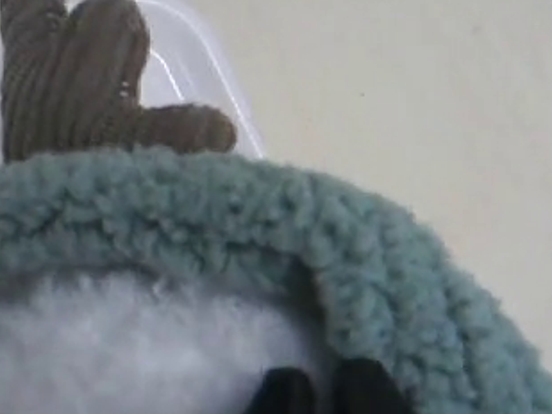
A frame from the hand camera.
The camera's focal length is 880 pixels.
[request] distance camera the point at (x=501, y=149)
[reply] 382 mm
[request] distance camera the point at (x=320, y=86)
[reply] 348 mm
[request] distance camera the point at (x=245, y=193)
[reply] 108 mm
